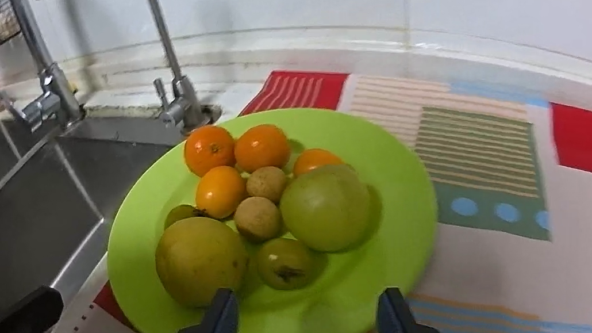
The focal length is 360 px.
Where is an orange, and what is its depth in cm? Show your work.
Position in the image: (211, 149)
Edges: (184, 158), (233, 139)
Size in pixels = sqrt((233 - 184)**2 + (158 - 139)**2) = 53 px
True size ~ 4.0 cm
Distance from the camera = focal length * true size / size in pixels = 360 * 4.0 / 53 = 27.2 cm
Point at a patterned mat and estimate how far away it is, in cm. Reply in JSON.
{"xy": [590, 254], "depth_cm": 17.9}
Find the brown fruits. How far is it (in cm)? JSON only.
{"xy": [258, 217], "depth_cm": 21.0}
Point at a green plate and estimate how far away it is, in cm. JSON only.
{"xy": [395, 173], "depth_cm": 23.3}
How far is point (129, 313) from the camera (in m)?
0.18
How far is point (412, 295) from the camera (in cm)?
18.5
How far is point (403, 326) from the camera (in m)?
0.09
